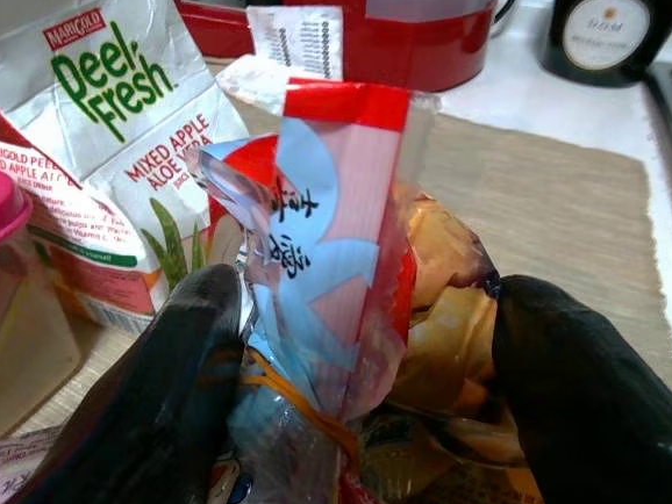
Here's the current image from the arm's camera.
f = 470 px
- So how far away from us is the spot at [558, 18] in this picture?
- Relative to the camera, the spot at [558, 18] sits at a depth of 34.1 centimetres.
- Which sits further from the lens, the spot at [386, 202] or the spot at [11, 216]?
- Of the spot at [11, 216] and the spot at [386, 202], the more distant from the viewpoint is the spot at [11, 216].
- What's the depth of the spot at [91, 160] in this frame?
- The depth of the spot at [91, 160] is 11.4 centimetres.
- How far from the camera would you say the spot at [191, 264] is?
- The spot at [191, 264] has a depth from the camera of 13.7 centimetres.
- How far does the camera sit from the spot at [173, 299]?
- The distance between the camera and the spot at [173, 299] comes out to 8.2 centimetres.
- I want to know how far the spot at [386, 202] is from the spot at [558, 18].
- distance from the spot at [386, 202] to the spot at [558, 18] is roughly 36.2 centimetres
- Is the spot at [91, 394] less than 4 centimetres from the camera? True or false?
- false
